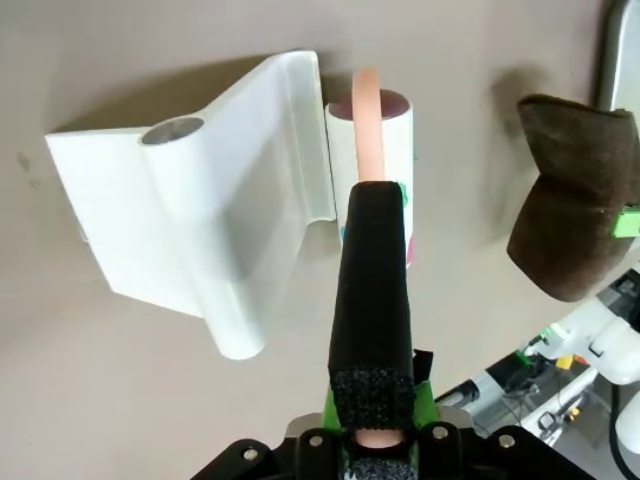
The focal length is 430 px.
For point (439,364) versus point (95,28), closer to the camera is point (95,28).
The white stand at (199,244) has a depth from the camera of 149mm.
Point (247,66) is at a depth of 206mm.
